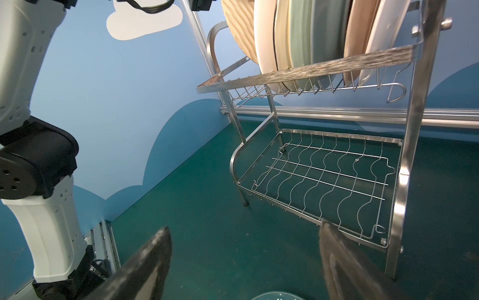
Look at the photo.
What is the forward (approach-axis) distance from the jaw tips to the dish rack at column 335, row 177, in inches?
11.4 in ahead.

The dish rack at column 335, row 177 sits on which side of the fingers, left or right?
I'd say right.

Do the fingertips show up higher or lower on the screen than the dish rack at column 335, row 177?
In the photo, the fingertips appear lower than the dish rack at column 335, row 177.

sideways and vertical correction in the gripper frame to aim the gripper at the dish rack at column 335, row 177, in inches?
You'd move 10.0 in to the right and 8.0 in down.

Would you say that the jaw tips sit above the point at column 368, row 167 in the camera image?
No.

